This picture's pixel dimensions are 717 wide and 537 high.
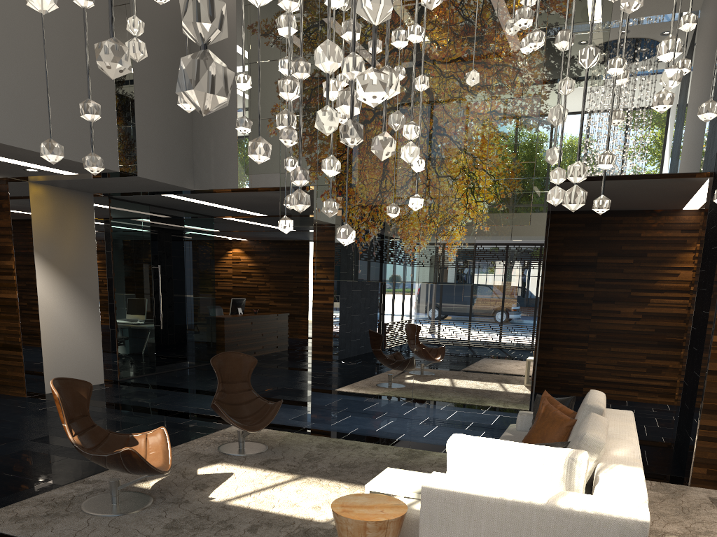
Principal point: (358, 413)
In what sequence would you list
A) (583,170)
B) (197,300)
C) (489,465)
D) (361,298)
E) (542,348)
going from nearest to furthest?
1. (583,170)
2. (489,465)
3. (361,298)
4. (542,348)
5. (197,300)

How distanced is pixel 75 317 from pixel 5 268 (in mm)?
1161

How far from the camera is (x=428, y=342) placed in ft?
23.8

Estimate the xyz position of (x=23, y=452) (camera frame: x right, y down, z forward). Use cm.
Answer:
(-313, 36, 564)

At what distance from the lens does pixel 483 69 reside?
5638 mm

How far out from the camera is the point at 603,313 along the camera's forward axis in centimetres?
915

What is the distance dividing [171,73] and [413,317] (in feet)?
14.1

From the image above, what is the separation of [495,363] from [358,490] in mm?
2939

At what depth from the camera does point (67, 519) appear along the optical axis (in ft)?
13.4

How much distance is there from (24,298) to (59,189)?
161 cm

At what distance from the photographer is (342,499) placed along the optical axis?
125 inches

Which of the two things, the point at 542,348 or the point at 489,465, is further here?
the point at 542,348

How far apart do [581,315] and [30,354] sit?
795 centimetres

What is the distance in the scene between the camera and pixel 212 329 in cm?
1178

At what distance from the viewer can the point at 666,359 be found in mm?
8951

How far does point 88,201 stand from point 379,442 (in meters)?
5.83

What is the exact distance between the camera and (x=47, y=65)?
592 centimetres

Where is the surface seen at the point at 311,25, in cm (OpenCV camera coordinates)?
(-48, -397, 618)

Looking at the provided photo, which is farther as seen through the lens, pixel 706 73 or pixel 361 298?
pixel 361 298

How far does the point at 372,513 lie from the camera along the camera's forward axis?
300cm

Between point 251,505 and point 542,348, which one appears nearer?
point 251,505

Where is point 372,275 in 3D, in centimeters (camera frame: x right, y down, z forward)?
(15, -147, 642)

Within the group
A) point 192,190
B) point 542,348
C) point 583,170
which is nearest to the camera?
point 583,170
